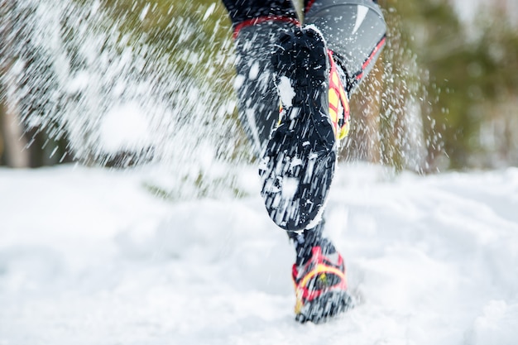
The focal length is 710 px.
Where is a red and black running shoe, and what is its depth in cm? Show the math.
Location: (320, 287)
Edges: (317, 323), (321, 247)
Size in pixels = √((321 - 317)² + (323 - 247)²) = 76 px
Actual size ≈ 11.8 cm
Depth = focal length × actual size / size in pixels = 710 × 11.8 / 76 = 110.2 cm
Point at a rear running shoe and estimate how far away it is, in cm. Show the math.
Location: (304, 131)
Edges: (294, 230), (312, 28)
Size in pixels = √((312 - 294)² + (230 - 28)²) = 203 px
Actual size ≈ 28.5 cm
Depth = focal length × actual size / size in pixels = 710 × 28.5 / 203 = 99.7 cm
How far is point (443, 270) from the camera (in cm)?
123.8
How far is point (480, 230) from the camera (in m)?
1.33
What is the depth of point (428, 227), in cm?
142.6
